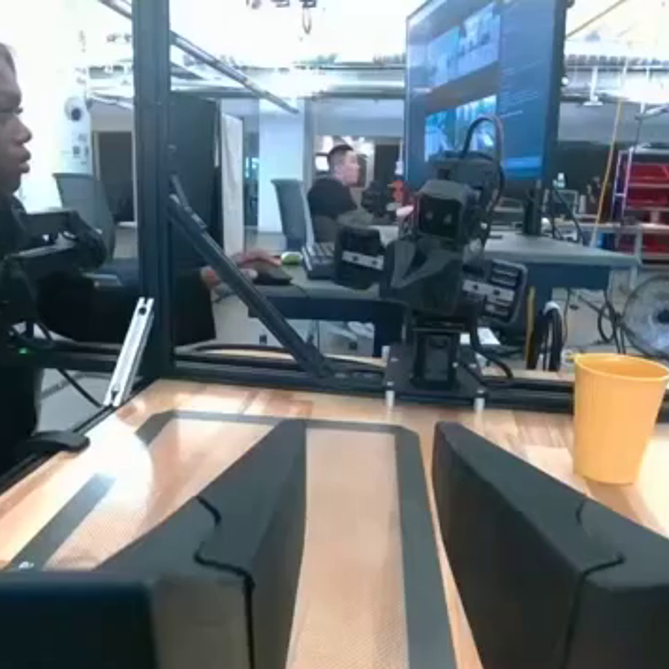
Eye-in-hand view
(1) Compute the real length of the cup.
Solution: 12 cm
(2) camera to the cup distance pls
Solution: 52 cm
